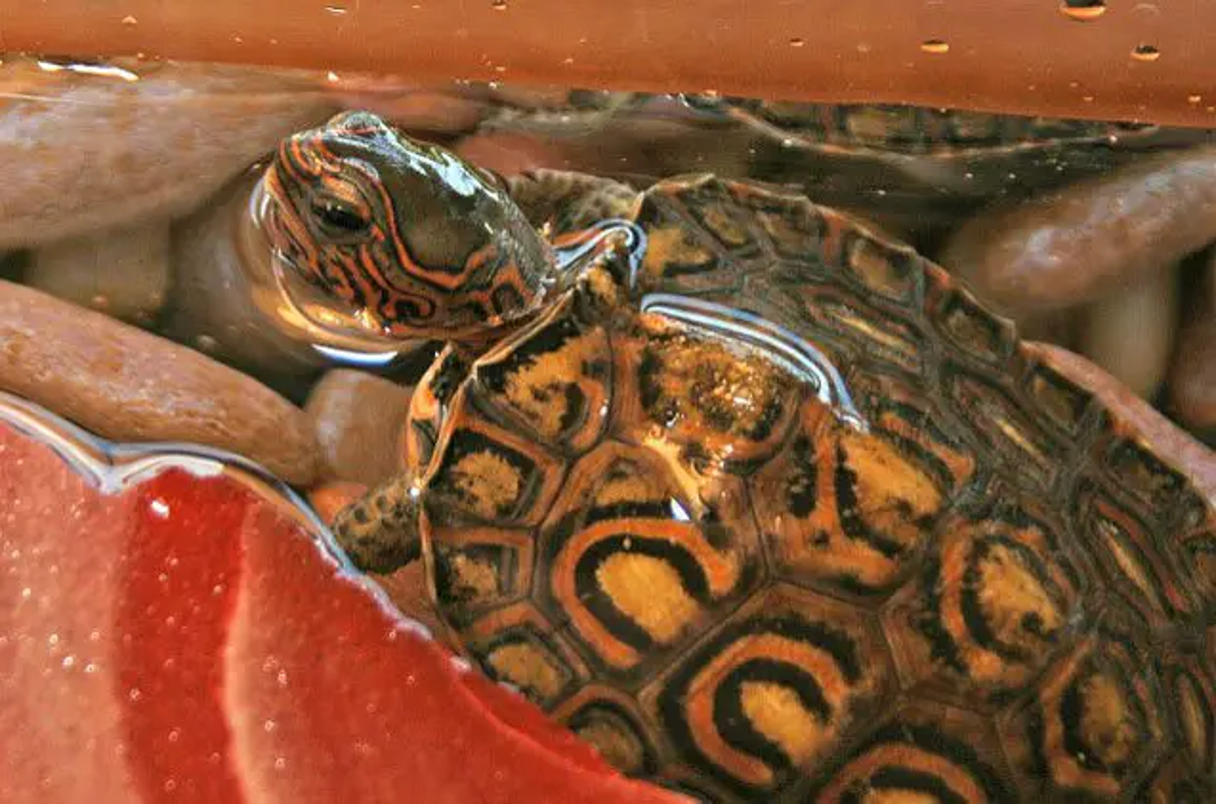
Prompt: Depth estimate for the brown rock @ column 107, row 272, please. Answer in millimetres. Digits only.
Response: 246

